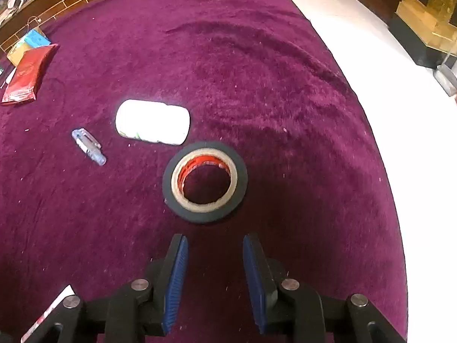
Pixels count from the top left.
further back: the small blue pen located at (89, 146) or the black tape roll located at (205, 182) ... small blue pen
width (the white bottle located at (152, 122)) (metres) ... 0.035
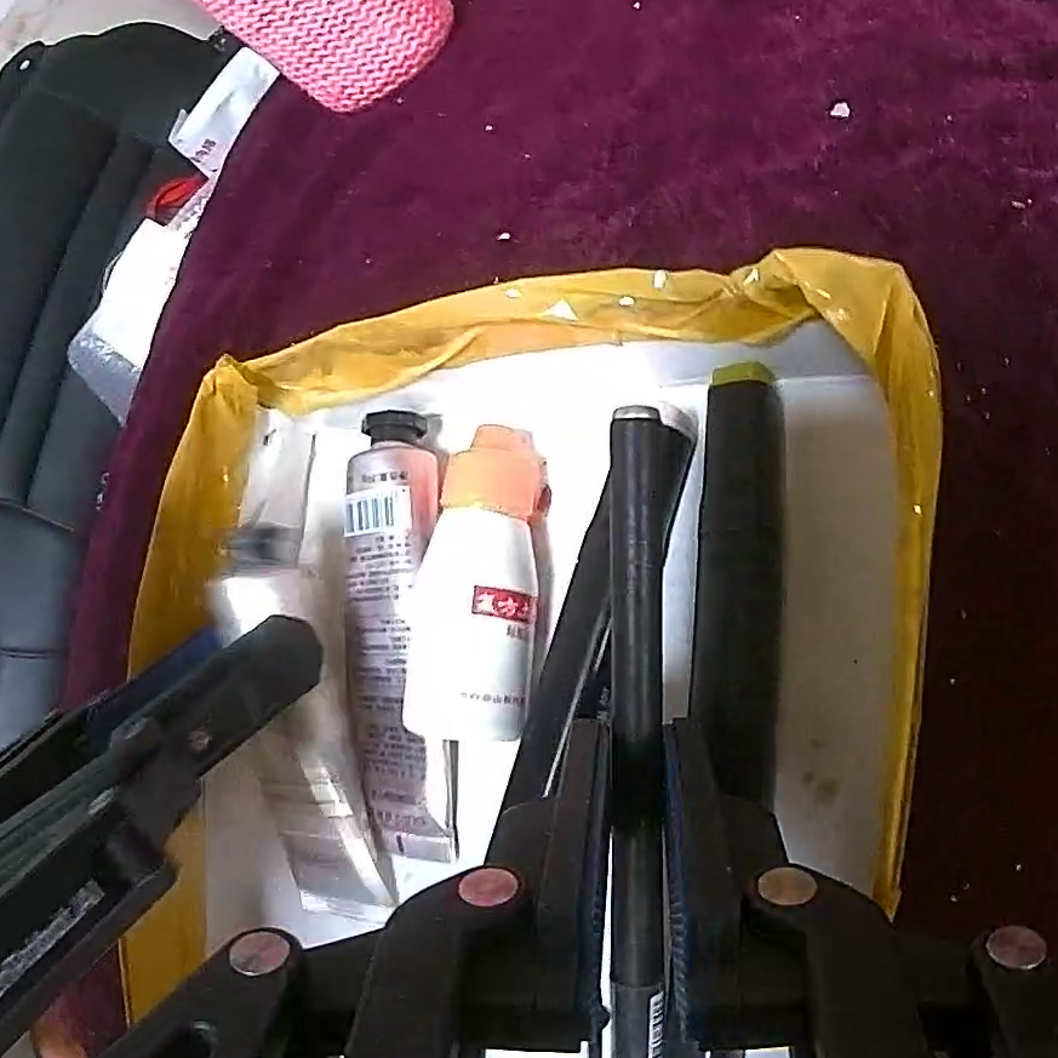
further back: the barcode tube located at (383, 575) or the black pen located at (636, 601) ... barcode tube
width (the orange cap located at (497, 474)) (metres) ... 0.023
